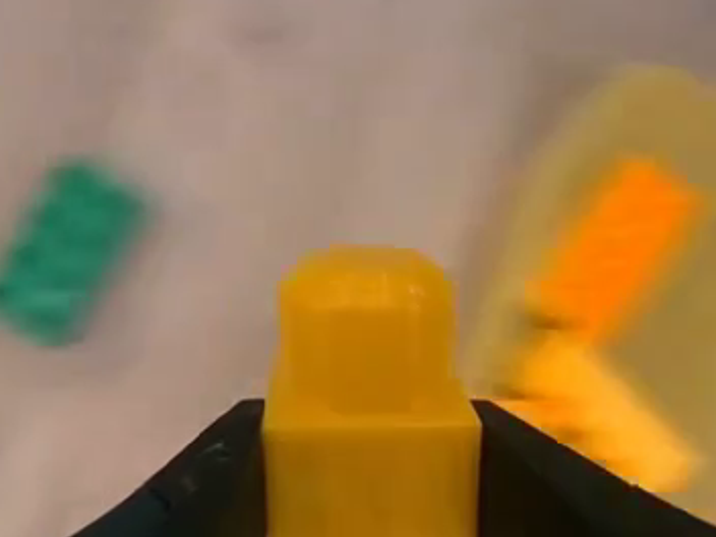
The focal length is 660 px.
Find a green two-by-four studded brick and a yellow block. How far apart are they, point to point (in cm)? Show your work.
Green two-by-four studded brick: at (82, 220), depth ≈ 22.4 cm
Yellow block: at (371, 432), depth ≈ 9.1 cm
Gap across the image ≈ 9.8 cm
Depth gap = 22.4 - 9.1 = 13.3 cm
Distance = √(gap across the image² + depth gap²) = √(9.8² + 13.3²) = 16.5 cm
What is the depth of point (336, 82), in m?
0.25
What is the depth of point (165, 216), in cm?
24.5
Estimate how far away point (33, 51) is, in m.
0.24
